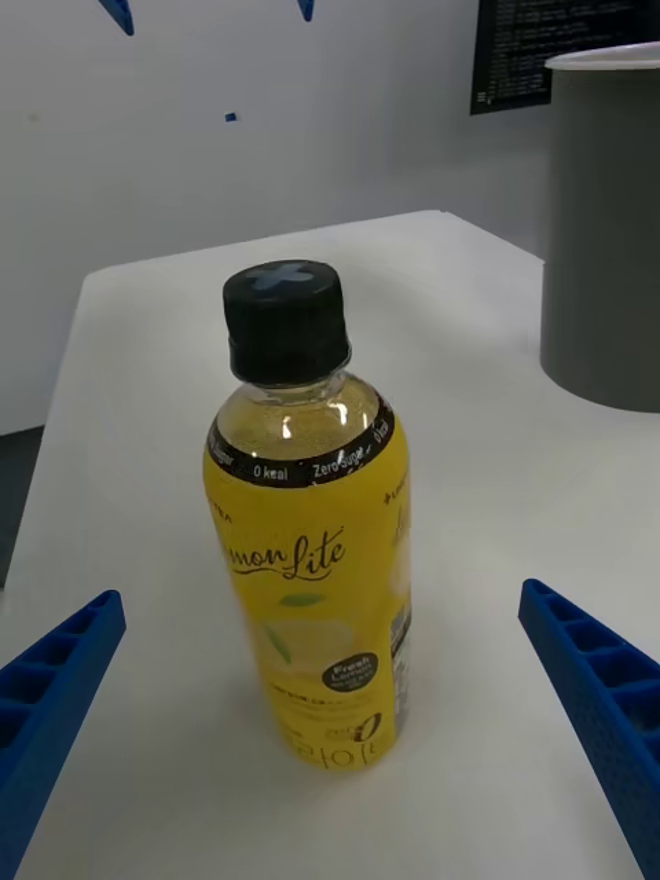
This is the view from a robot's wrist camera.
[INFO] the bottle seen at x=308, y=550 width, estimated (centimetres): 6
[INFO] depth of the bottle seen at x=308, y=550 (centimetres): 15
